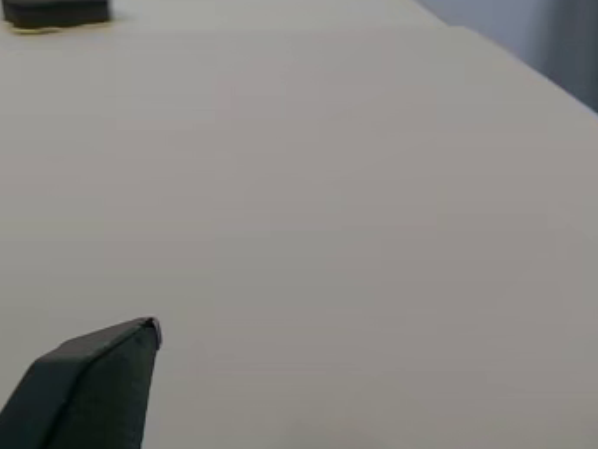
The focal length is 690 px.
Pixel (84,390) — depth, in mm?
Around 74 mm.
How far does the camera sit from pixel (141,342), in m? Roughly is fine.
Estimated at 0.09 m.
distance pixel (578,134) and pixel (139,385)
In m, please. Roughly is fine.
Roughly 0.35 m.
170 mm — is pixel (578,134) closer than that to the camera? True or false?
False.
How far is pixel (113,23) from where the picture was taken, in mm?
Pixel (113,23) sits about 529 mm away.
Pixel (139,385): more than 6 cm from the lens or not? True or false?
True.
